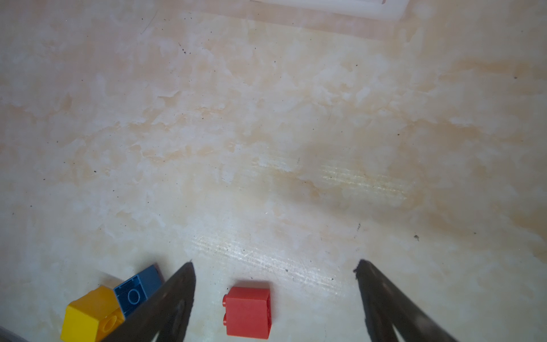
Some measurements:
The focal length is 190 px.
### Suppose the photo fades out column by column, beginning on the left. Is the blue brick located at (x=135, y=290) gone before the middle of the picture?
yes

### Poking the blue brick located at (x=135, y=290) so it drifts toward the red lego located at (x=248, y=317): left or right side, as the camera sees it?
left

